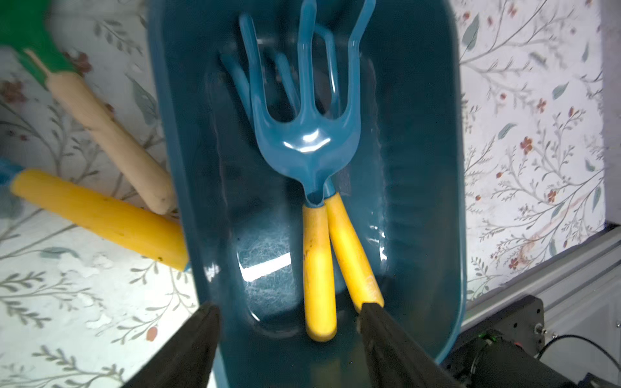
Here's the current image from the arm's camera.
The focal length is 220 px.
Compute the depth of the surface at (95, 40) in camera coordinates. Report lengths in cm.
About 13.2 cm from the camera.
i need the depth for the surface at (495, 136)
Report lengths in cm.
Looks like 22.6 cm.
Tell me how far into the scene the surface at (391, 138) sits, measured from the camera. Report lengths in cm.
The surface at (391, 138) sits about 17.7 cm away.
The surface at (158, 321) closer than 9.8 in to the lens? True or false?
True.
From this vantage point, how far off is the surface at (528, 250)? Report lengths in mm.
It's 266 mm away.
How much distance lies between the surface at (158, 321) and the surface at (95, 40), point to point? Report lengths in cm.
~17.8 cm
